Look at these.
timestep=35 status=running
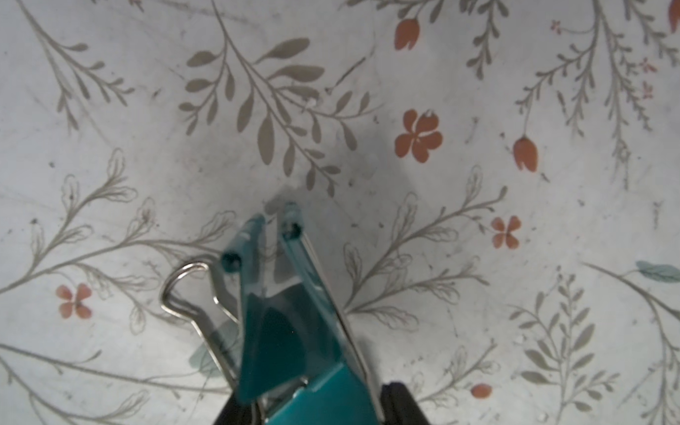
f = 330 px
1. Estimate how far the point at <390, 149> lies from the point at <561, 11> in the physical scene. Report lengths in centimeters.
7.3 centimetres
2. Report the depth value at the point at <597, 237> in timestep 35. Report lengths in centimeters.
12.9 centimetres
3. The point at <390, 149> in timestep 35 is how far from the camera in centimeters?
11.4 centimetres
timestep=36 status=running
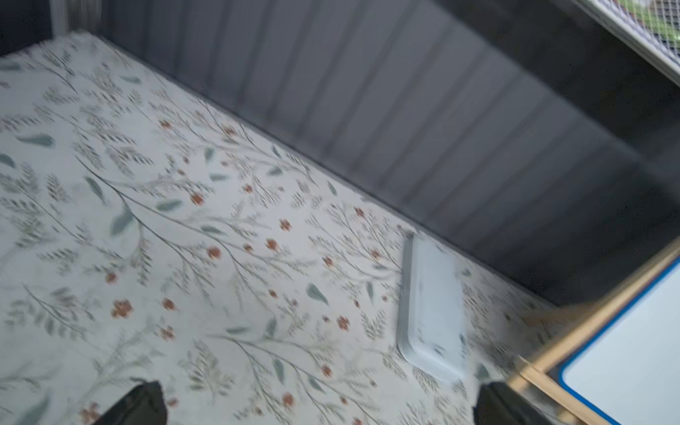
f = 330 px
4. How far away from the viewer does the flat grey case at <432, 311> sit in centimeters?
45.1 centimetres
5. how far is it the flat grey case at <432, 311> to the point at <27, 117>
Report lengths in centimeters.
53.4 centimetres
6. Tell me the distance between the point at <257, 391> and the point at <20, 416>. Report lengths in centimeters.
17.3 centimetres
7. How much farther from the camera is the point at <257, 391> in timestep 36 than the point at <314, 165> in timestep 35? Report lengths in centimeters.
19.7 centimetres
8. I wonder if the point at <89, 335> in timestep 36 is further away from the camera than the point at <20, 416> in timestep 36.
yes
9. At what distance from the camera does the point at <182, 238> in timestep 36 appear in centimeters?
36.1 centimetres
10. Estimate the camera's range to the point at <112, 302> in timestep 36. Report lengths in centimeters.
28.7 centimetres
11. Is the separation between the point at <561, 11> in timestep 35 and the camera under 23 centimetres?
yes
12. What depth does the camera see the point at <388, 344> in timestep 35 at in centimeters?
12.0 centimetres
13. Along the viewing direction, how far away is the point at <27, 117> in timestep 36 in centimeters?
34.9 centimetres
